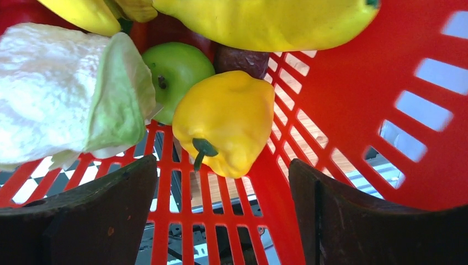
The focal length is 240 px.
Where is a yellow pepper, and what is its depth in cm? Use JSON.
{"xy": [227, 121], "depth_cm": 16.1}
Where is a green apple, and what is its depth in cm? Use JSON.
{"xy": [174, 69], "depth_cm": 19.6}
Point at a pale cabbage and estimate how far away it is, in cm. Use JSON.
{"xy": [66, 105], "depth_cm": 11.6}
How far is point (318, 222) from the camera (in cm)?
9.6
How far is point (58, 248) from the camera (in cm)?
6.6
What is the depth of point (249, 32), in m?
0.180
